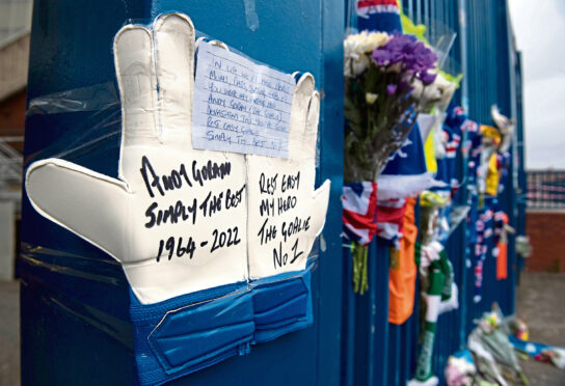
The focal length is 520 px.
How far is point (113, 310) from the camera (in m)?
0.402
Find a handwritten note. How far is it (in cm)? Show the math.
Pixel: (240, 105)
Endpoints: (197, 53), (286, 157)
Size in the image = √((286 − 197)² + (157 − 53)²) = 137 px
True size ≈ 11.9 cm
Depth = focal length × true size ÷ size in the image = 520 × 11.9 ÷ 137 = 45.2 cm
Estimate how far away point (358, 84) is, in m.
0.667
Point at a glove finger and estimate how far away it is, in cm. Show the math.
Pixel: (175, 76)
Endpoints: (173, 14), (176, 142)
Size in the image = √((176 − 173)² + (142 − 14)²) = 128 px
True size ≈ 9.8 cm
Depth = focal length × true size ÷ size in the image = 520 × 9.8 ÷ 128 = 39.8 cm
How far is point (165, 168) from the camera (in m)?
0.389
